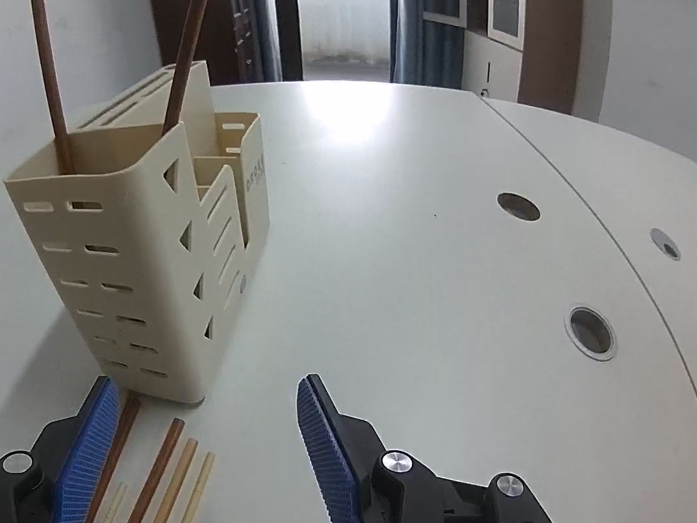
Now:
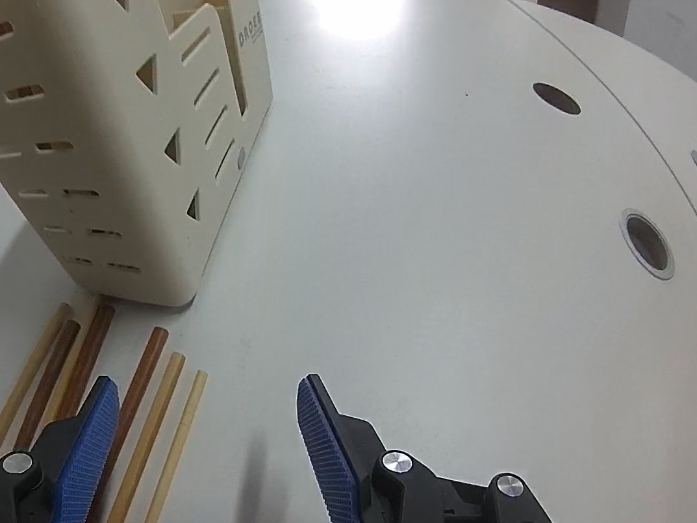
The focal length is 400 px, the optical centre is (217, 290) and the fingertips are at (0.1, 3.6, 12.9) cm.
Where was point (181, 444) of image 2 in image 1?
[194, 508]
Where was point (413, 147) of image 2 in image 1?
[386, 268]
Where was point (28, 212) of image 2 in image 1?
[82, 324]
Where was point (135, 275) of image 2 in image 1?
[162, 379]
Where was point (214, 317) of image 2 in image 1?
[222, 410]
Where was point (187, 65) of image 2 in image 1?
[210, 222]
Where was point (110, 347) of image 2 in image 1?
[136, 433]
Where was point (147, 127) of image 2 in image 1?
[183, 277]
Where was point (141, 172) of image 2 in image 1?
[177, 309]
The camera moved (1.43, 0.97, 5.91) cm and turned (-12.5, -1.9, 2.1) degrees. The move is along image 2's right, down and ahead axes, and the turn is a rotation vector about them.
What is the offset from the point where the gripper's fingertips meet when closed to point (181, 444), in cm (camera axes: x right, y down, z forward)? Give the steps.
Same point in image 1: (194, 508)
Lens distortion: too large to triangulate
Depth ≈ 16.7 cm
Right of the camera ≈ -1.6 cm
Down from the camera ≈ 6.8 cm
From the fingertips = (right, down, depth) - fingertips = (-1.6, 6.8, 16.7) - (0.1, 3.6, 12.9) = (-1.7, 3.2, 3.8) cm
Is that point where the fingertips would close? no
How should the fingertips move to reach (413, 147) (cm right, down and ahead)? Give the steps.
Same point in image 1: (386, 268)
Lens distortion: too large to triangulate
Depth ≈ 24.5 cm
Right of the camera ≈ 13.8 cm
Down from the camera ≈ -10.0 cm
From the fingertips = (right, down, depth) - fingertips = (13.8, -10.0, 24.5) - (0.1, 3.6, 12.9) = (13.7, -13.6, 11.6) cm
Is that point where the fingertips would close? no
